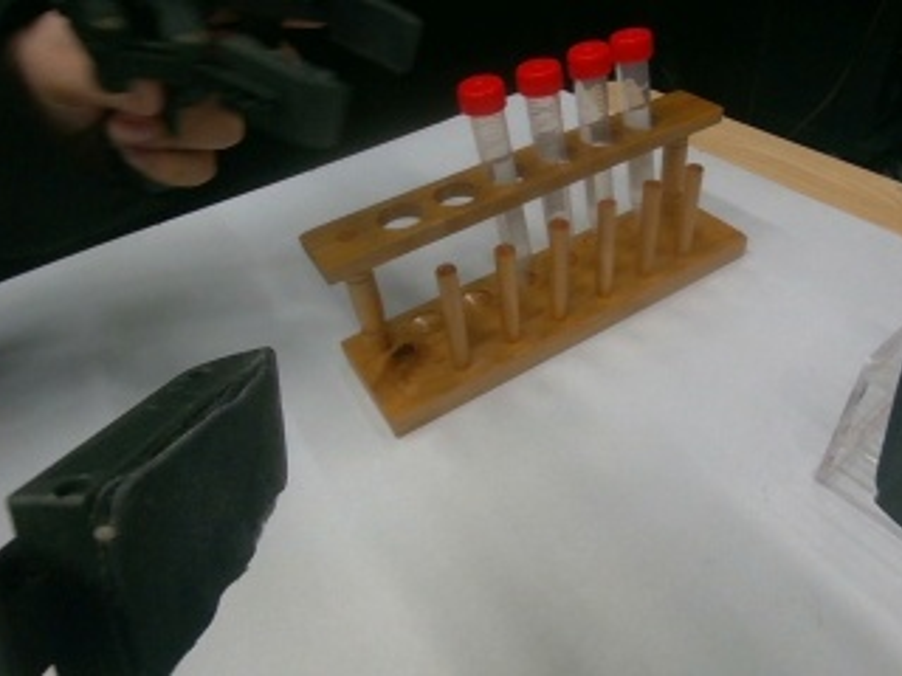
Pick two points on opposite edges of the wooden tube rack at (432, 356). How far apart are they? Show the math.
Real size: about 19.4 cm
Opposite edges: (361, 330), (698, 193)
Size in the image = sqrt((698 - 361)^2 + (330 - 193)^2) = 364 px
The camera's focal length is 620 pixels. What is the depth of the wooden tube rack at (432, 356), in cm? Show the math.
Depth = focal length * real size / size in the image = 620 * 19.4 / 364 = 33.0 cm
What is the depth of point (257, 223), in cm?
46.0
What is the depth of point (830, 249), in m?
0.380
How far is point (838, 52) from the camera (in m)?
1.339
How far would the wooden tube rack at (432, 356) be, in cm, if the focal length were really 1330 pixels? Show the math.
Depth = focal length * real size / size in the image = 1330 * 19.4 / 364 = 70.9 cm
